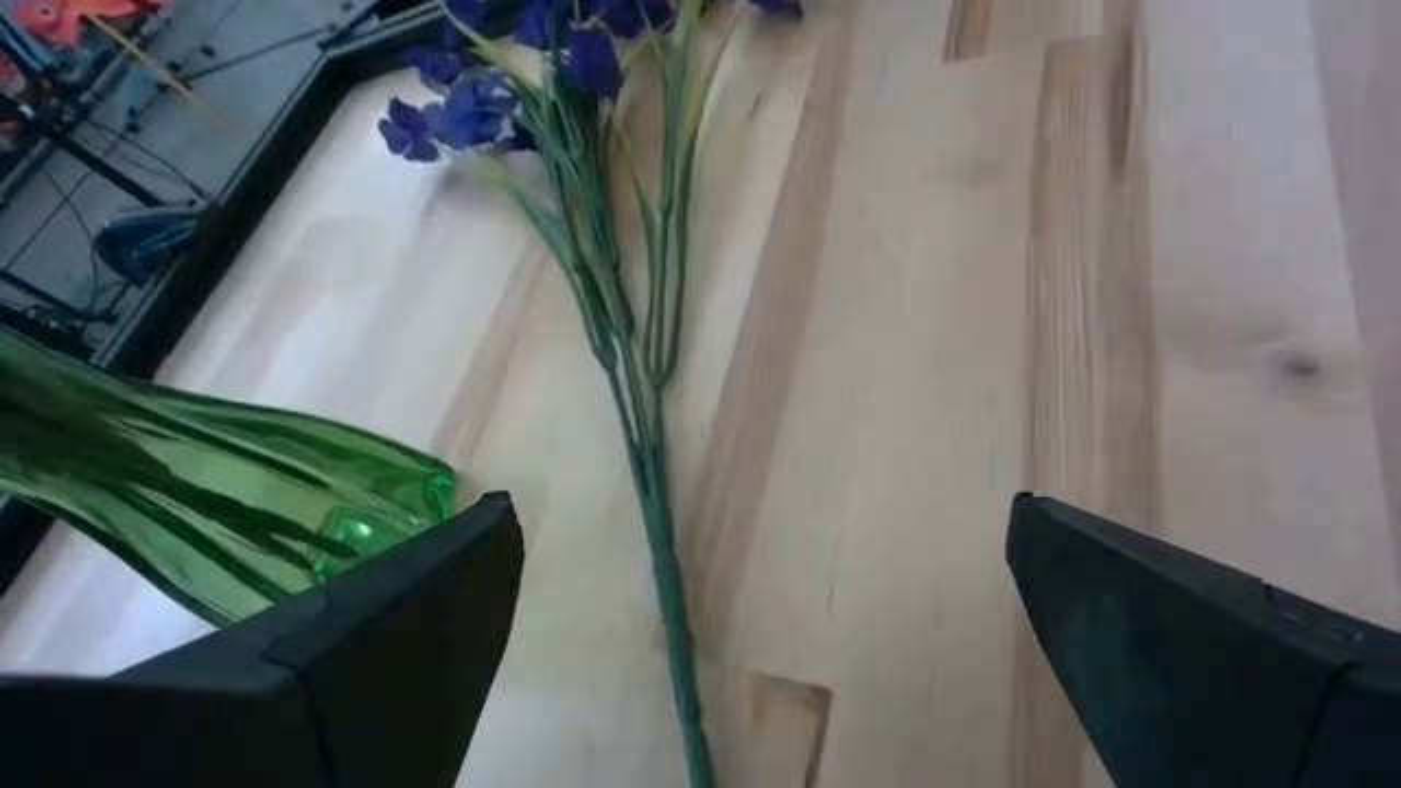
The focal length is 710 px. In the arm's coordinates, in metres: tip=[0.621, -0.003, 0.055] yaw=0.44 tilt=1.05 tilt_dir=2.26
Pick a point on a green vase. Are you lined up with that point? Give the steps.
Green vase: pixel (209, 502)
Going straight down, the gripper lands at: (848, 622)
Gap right in the image: about -0.129 m
Gap up in the image: about 0.028 m
Image right, in the arm's axes = (cos(yaw), sin(yaw)) = (cos(0.44), sin(0.44)) = (0.905, 0.426)
Image up, in the arm's axes = (-sin(yaw), cos(yaw)) = (-0.426, 0.905)
Move = gap right * image right + gap up * image up = -0.129 * (0.905, 0.426) + 0.028 * (-0.426, 0.905) = (-0.129, -0.030) m
Target = tip + move = (0.621, -0.003) + (-0.129, -0.030) = (0.492, -0.033) m
Length of the move = sqrt((-0.129)^2 + (-0.030)^2) = 0.132 m
Lined up (within 0.02 m)? 0.132 >= 0.02, so no
